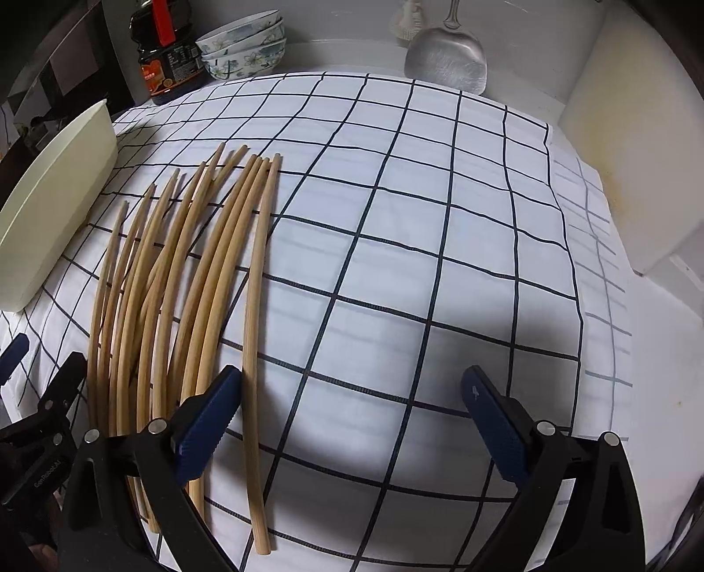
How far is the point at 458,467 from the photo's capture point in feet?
0.312

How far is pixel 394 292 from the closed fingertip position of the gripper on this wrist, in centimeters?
4.4

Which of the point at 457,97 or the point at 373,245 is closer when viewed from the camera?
the point at 373,245

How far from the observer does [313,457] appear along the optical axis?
9.9cm

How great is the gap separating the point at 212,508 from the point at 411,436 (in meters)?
0.099

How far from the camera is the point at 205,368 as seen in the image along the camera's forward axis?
0.108 m

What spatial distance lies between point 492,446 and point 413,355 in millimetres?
54

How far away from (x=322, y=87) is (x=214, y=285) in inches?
8.71

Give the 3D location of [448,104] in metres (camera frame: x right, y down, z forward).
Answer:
(0.089, -0.183, 0.193)

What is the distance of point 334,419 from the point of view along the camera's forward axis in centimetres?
10.6

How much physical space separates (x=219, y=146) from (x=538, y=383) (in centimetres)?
27.4

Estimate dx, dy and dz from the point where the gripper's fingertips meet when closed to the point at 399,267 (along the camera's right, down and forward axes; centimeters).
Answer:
(2.2, -5.3, 0.7)

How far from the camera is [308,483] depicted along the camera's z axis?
93 mm

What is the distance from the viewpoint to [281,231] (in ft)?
0.475

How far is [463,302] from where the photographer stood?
0.128 m

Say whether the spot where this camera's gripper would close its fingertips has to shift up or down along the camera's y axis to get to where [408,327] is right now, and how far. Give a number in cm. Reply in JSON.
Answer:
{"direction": "up", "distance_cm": 2.4}

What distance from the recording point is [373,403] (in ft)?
0.358

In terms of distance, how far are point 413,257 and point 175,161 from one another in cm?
22.1

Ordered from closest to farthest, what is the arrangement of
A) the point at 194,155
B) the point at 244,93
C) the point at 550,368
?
the point at 550,368 < the point at 194,155 < the point at 244,93

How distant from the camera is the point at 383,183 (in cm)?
16.1

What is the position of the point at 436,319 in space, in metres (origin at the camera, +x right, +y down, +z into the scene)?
(0.039, 0.009, 0.125)

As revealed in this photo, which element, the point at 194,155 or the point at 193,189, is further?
the point at 194,155

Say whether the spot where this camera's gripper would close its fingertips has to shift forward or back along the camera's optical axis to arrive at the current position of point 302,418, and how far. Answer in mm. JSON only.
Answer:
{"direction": "back", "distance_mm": 24}

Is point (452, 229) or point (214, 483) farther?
point (452, 229)

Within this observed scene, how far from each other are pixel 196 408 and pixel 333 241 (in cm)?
10.5

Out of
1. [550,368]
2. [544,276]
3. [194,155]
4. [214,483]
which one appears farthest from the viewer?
[194,155]

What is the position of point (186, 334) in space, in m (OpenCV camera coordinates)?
(-0.083, 0.017, 0.115)
